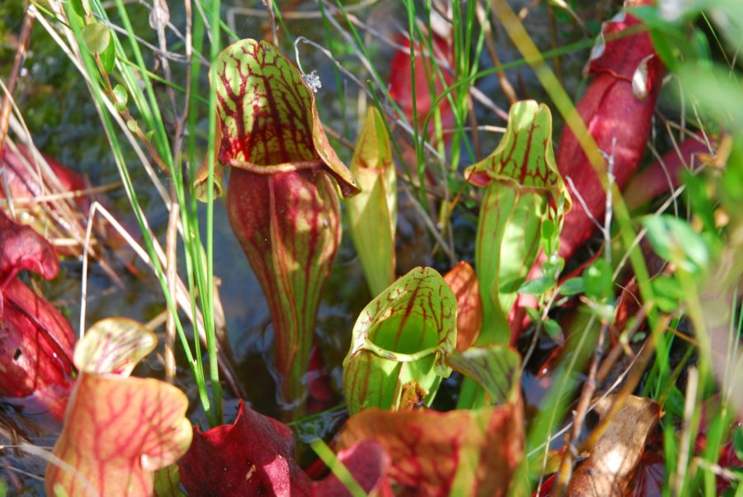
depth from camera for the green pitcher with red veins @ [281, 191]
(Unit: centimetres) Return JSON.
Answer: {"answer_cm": 44.0}
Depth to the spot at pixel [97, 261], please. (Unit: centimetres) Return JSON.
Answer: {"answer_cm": 56.0}
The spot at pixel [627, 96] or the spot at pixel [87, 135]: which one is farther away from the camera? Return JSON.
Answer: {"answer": "spot at pixel [87, 135]"}
